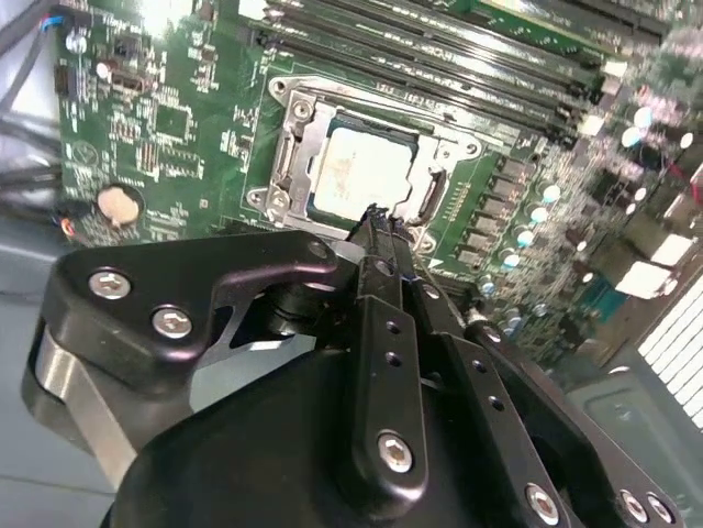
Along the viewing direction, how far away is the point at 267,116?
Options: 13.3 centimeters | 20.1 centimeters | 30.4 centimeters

20.1 centimeters

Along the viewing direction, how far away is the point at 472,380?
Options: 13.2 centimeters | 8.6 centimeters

8.6 centimeters

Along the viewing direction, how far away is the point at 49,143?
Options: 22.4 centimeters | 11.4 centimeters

22.4 centimeters

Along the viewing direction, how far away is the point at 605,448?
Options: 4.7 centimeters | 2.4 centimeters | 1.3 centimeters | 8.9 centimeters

8.9 centimeters

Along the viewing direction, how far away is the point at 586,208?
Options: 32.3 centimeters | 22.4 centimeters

22.4 centimeters

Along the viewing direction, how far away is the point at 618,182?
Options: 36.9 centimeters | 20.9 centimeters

20.9 centimeters

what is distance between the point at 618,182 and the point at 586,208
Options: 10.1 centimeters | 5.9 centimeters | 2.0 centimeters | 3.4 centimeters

2.0 centimeters

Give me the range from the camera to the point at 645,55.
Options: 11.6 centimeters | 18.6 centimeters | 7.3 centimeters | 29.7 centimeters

18.6 centimeters

